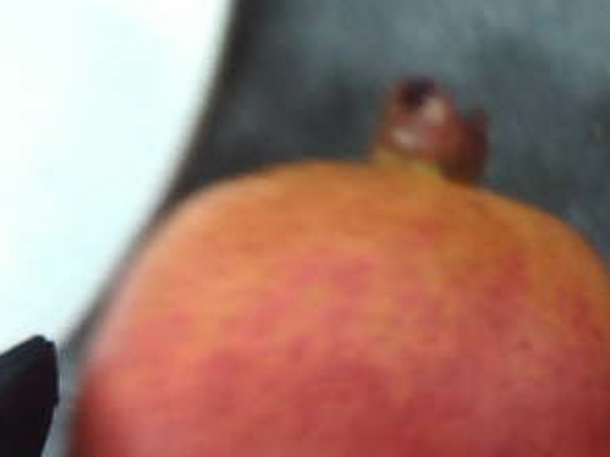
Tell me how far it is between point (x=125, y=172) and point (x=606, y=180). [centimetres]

8.4

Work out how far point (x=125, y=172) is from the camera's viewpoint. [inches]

6.6

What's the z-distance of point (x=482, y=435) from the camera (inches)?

3.7

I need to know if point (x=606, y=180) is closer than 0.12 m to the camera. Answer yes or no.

No

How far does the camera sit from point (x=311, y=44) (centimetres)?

17.1

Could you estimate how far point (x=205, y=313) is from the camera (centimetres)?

10.2

